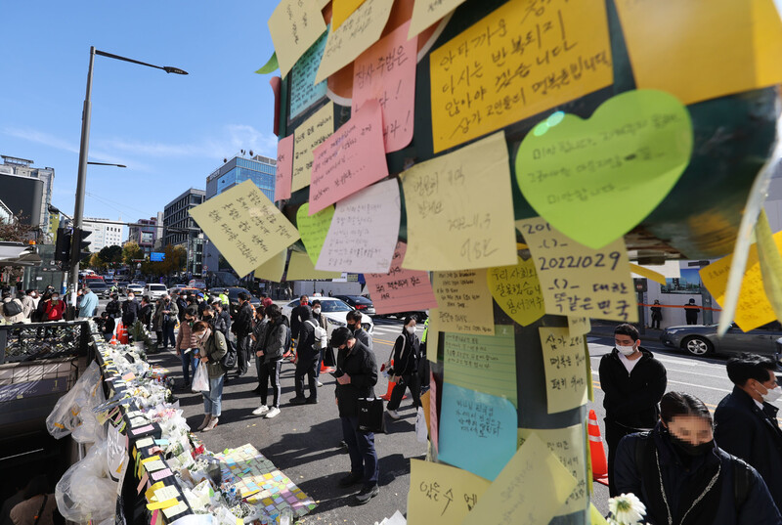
Operator: need width of the blue sticky note at (477,430)
Answer in cm. Format: JSON
Robot: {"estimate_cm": 7.0}
Operator: Camera-to-yellow sticky note at (460,209) range (cm)? Format: JSON
Robot: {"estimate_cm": 26.0}
Operator: Tell me if the yellow sticky note at (460,209) is wider than 13 centimetres. Format: JSON
Robot: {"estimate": false}
Operator: Estimate how far from the lens the pink sticky note at (389,84) is. Answer in cm. Format: JSON
Robot: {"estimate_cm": 30.9}
Operator: How long is the green heart-shaped note at (606,164) (cm)? Format: JSON
Robot: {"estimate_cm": 8.0}
Operator: how far the pink sticky note at (389,84) from the blue sticky note at (477,430)
Answer in cm. Format: JSON
Robot: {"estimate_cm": 28.0}
